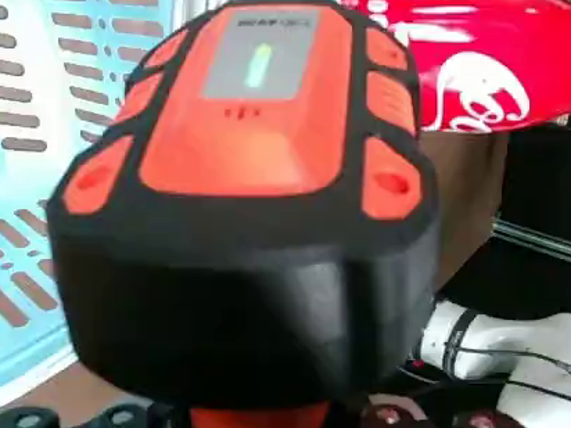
When the spot at (445, 125) and the spot at (75, 2) are compared by camera distance, the farther is the spot at (75, 2).
Between the spot at (75, 2) and the spot at (530, 229), the distance is 130 cm.
Along the optical axis, the spot at (530, 229) lies beyond the spot at (556, 27) by 122 cm.
